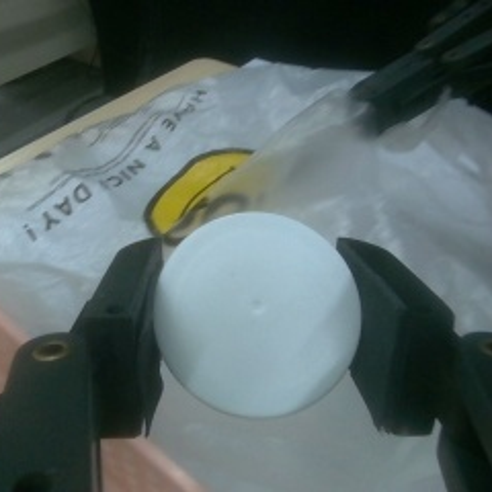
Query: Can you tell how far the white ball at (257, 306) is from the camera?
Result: It's 74 millimetres away.
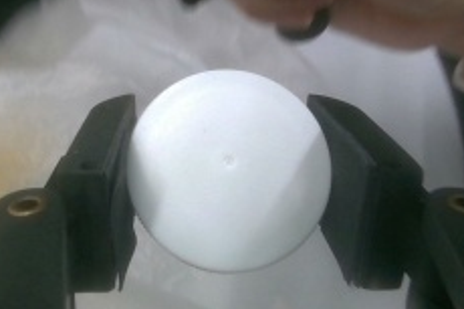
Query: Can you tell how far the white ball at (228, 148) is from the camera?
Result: It's 75 millimetres away.
